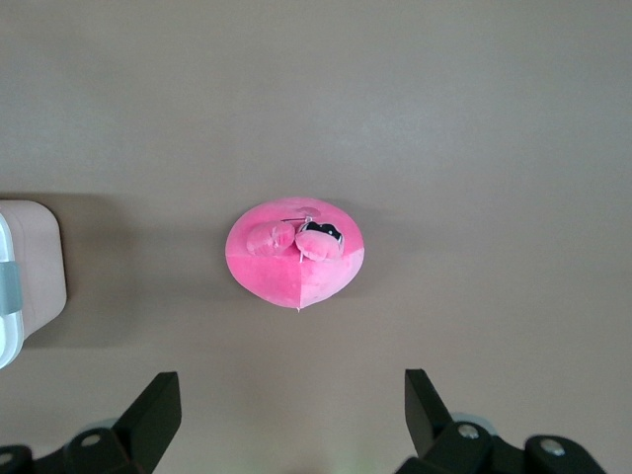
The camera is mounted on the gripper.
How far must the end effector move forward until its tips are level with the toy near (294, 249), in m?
0.278 meters
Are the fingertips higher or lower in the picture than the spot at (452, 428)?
higher
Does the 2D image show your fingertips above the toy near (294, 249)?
no
